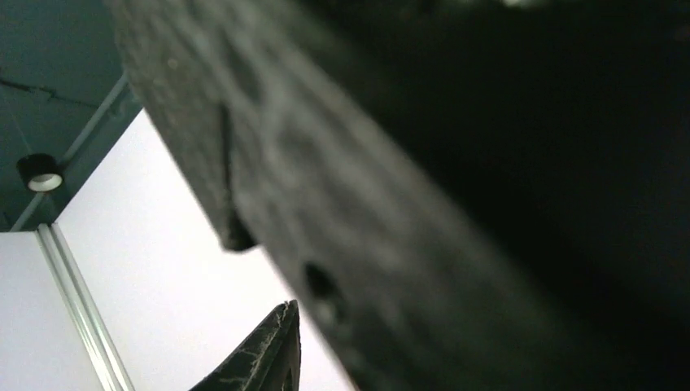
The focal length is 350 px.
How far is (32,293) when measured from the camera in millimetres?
604

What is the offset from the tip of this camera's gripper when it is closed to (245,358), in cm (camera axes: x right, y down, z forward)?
(-2.0, -0.5, -3.3)

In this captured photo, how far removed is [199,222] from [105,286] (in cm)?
25.4

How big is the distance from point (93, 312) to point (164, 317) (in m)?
0.171

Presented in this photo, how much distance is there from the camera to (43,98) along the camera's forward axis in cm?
197.2

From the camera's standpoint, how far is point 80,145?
196.1cm

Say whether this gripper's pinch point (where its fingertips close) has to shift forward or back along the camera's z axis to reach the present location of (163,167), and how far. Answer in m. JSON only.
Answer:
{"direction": "forward", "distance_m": 0.495}

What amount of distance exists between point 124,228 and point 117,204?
4.6cm

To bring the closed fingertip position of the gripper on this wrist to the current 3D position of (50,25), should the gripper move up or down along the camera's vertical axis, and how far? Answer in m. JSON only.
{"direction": "up", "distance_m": 0.866}

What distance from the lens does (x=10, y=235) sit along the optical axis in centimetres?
63.8

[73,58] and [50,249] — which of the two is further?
[73,58]

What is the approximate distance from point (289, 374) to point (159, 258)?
1.956 feet

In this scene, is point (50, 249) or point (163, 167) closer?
point (163, 167)

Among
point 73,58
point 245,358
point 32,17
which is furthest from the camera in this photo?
point 73,58

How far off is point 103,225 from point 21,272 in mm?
152

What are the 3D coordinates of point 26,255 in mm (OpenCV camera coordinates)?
(-582, 110, 634)

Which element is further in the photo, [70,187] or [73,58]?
[70,187]

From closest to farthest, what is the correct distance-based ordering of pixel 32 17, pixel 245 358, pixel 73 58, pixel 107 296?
pixel 245 358 → pixel 107 296 → pixel 32 17 → pixel 73 58

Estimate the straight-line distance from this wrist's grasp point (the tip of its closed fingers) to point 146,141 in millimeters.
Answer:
631

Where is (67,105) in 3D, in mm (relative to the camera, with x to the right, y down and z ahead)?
(-1637, -521, 2041)

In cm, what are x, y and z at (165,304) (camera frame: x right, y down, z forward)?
(-30.1, 18.2, 58.2)

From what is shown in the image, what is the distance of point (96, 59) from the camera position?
1912 mm

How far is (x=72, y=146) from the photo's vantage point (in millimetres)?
1961

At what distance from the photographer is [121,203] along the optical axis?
625 mm

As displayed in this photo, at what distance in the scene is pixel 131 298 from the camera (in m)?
0.612

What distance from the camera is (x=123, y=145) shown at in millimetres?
627

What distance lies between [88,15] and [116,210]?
1.674 m
